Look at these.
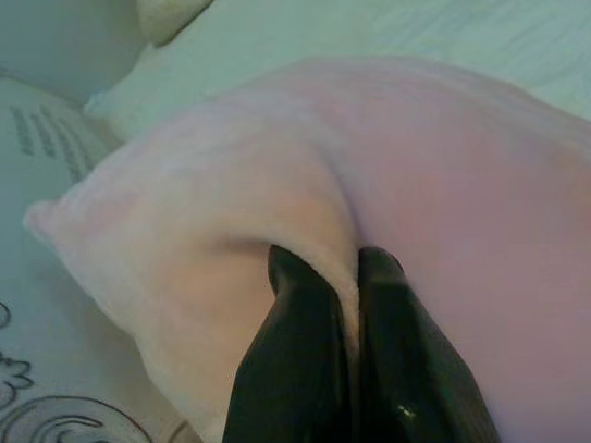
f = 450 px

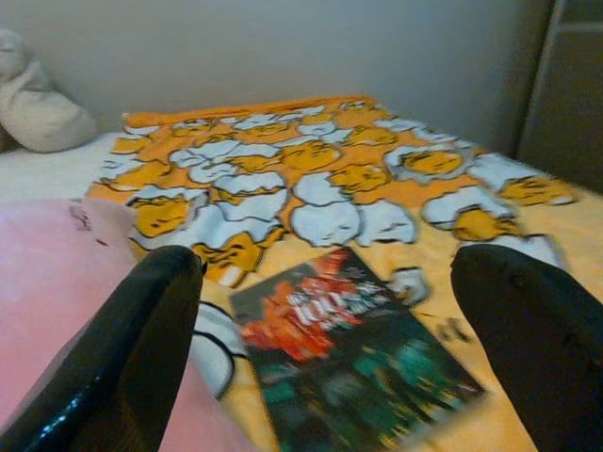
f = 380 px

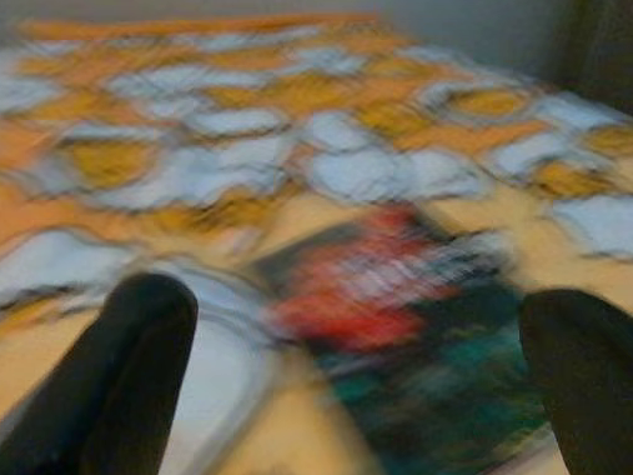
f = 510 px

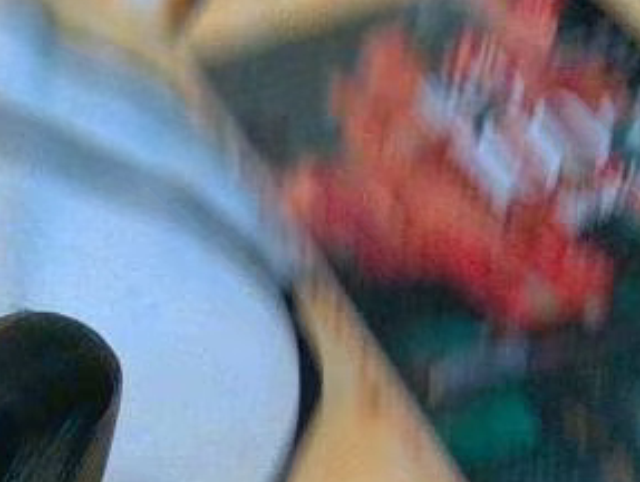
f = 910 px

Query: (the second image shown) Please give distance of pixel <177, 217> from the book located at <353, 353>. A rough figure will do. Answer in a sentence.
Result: The Euclidean distance from pixel <177, 217> to the book located at <353, 353> measures 386 mm.
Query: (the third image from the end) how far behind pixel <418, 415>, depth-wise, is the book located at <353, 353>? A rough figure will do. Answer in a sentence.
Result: The depth of the book located at <353, 353> minus the depth of pixel <418, 415> comes out to 49 mm.
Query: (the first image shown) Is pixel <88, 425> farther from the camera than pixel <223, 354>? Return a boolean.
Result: true
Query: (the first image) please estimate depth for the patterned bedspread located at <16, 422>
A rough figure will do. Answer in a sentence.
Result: The patterned bedspread located at <16, 422> is at a depth of 156 mm.
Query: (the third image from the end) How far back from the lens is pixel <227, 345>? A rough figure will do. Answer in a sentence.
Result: The estimated depth of pixel <227, 345> from the camera is 332 mm.
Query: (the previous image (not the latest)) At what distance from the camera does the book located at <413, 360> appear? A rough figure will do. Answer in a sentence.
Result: By my estimate, the book located at <413, 360> is 272 mm from the camera.
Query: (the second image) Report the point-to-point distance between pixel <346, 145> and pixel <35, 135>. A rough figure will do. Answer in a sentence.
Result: As the crow flies, pixel <346, 145> to pixel <35, 135> is 742 mm.
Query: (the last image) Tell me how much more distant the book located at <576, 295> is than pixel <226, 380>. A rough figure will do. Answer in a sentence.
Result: Relative to pixel <226, 380>, the book located at <576, 295> is further back by 40 mm.
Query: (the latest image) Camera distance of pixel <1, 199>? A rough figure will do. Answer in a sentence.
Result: The depth at pixel <1, 199> is 185 mm.
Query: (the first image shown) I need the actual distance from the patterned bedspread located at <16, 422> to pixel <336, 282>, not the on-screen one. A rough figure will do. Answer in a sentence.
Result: The actual distance between the patterned bedspread located at <16, 422> and pixel <336, 282> is close to 144 mm.
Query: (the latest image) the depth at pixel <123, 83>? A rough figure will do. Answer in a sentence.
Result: From where the picture was taken, pixel <123, 83> is about 222 mm away.
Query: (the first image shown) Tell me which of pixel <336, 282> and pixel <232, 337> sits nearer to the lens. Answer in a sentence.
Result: Between pixel <336, 282> and pixel <232, 337>, the one more in the foreground is pixel <336, 282>.
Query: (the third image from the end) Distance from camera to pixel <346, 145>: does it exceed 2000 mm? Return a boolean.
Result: false
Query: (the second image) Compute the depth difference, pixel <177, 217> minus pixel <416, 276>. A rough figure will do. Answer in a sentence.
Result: Pixel <177, 217> sits deeper in the scene than pixel <416, 276>, by 172 mm.
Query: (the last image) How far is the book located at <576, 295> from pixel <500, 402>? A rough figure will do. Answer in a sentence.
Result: The Euclidean distance from the book located at <576, 295> to pixel <500, 402> measures 38 mm.
